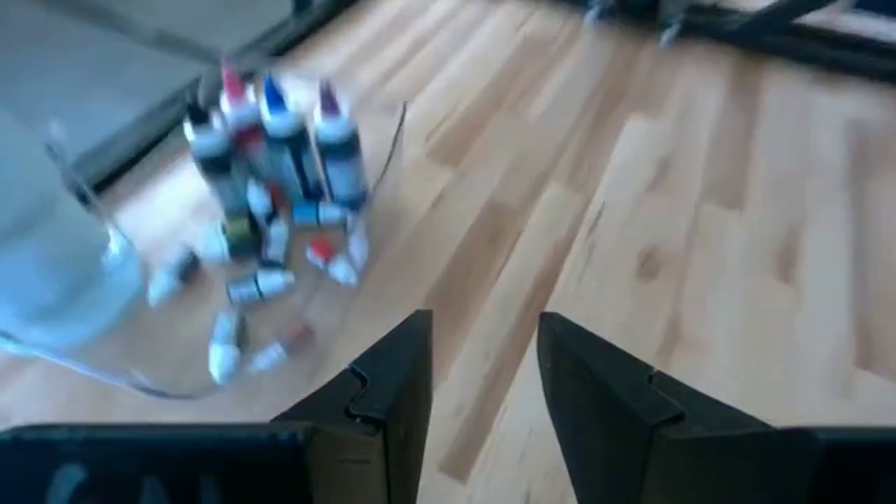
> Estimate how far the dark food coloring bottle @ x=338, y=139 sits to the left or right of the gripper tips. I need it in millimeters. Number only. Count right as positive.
-97
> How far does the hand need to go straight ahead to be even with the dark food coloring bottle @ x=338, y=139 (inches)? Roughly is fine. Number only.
10
